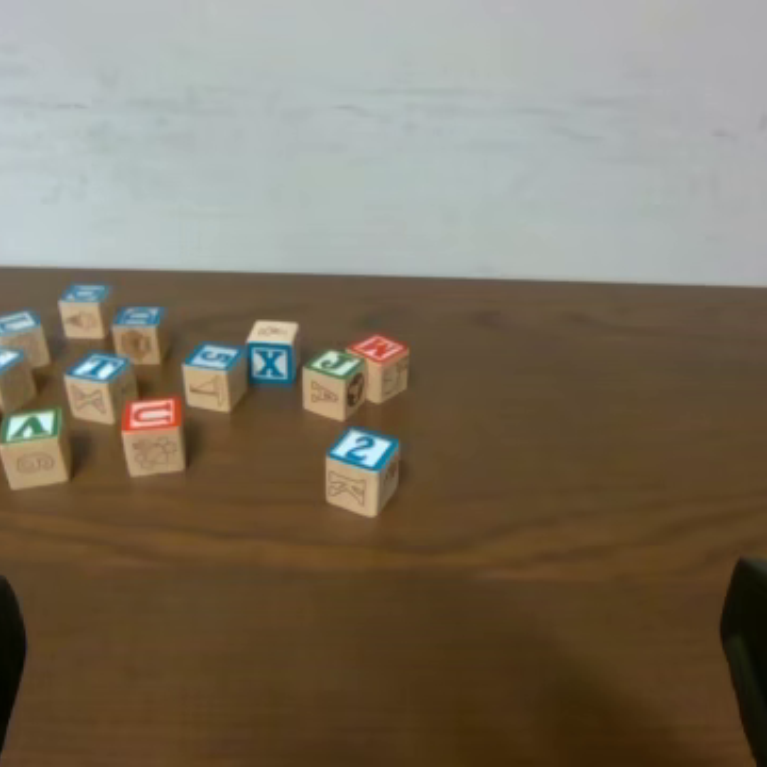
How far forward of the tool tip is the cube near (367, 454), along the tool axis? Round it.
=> roughly 23 centimeters
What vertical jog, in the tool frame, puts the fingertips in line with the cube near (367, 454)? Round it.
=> down: 11 centimeters
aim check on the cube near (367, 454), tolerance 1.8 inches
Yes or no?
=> no
